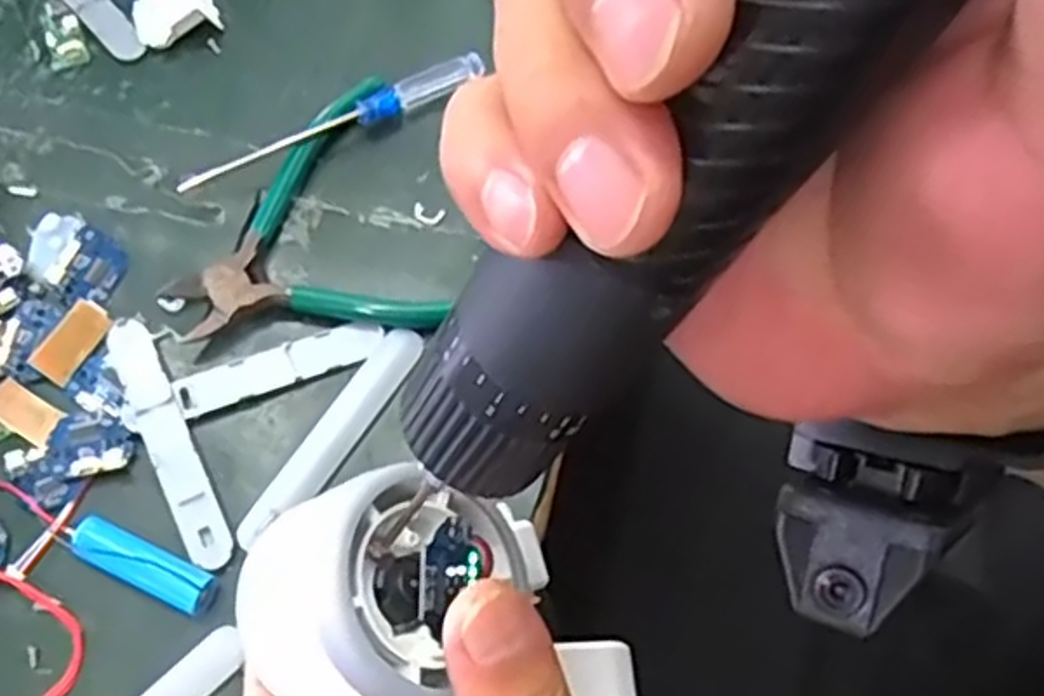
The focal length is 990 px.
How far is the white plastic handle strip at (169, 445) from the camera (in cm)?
34.5
